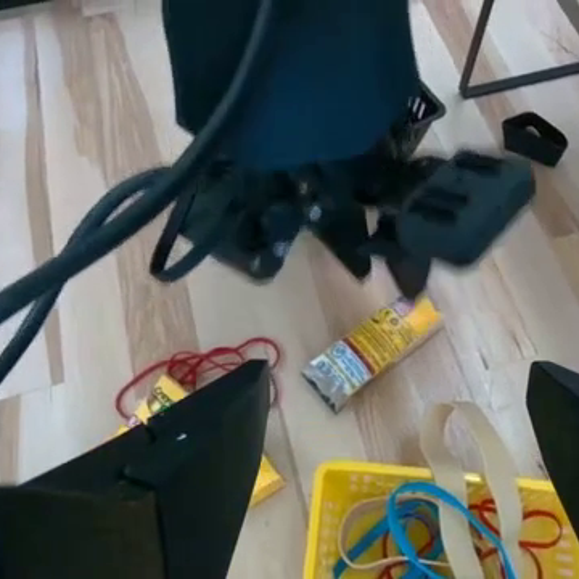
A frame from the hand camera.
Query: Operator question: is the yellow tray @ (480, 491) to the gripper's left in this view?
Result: No
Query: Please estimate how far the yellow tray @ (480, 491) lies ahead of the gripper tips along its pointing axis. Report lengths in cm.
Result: 12.5
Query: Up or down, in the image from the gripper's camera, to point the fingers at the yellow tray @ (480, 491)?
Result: down
